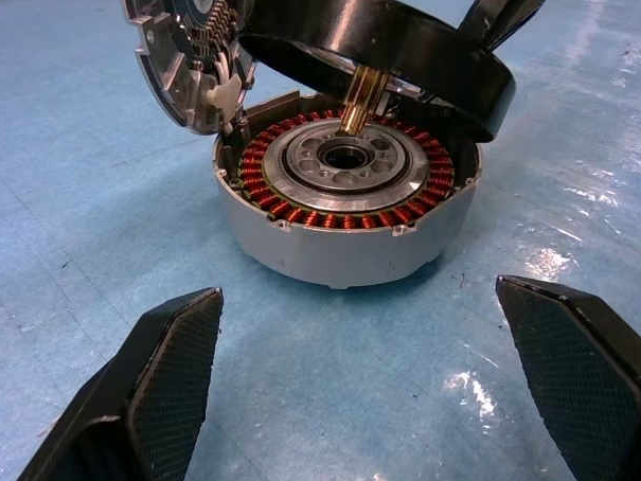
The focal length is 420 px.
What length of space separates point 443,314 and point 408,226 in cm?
3.3

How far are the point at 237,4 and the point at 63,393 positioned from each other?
13.0 cm

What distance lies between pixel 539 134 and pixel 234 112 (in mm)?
157

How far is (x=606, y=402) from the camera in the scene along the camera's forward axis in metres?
0.066

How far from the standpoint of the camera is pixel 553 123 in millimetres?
219

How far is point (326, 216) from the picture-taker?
12.4cm

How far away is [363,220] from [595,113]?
7.38 inches

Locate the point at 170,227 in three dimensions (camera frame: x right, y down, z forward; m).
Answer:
(-0.057, -0.005, 0.157)

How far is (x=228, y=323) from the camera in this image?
0.126 meters

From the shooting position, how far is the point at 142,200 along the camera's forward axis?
16.8 centimetres

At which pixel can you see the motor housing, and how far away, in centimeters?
[341, 210], 12.4 centimeters

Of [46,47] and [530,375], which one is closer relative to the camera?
[530,375]

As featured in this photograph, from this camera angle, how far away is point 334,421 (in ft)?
0.350

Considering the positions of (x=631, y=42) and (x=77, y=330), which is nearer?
(x=77, y=330)

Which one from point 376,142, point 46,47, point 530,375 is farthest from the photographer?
point 46,47

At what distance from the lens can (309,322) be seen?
0.127 meters

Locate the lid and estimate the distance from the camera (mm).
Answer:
(178, 46), 109 mm

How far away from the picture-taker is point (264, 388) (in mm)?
112

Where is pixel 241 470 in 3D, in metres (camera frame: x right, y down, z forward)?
(-0.019, 0.054, 0.098)
